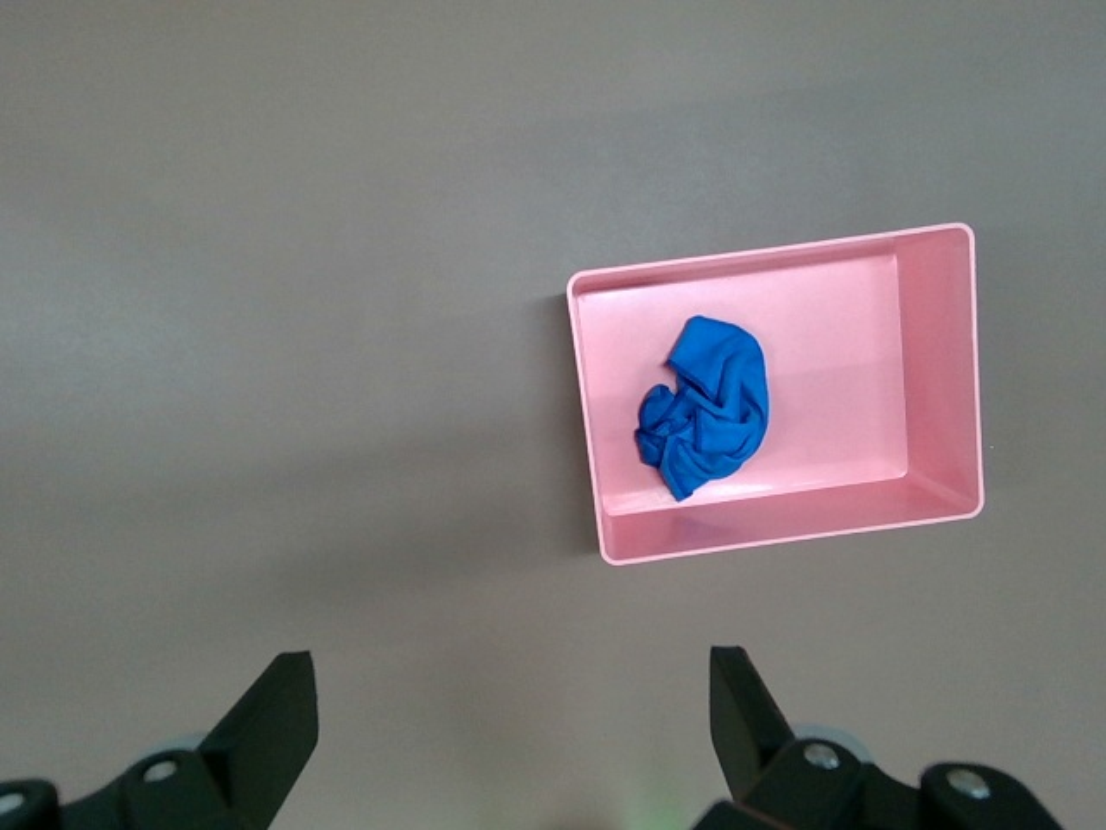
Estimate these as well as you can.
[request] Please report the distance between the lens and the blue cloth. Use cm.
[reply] 59
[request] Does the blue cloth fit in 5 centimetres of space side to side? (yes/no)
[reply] no
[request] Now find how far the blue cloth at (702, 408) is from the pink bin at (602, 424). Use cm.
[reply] 10
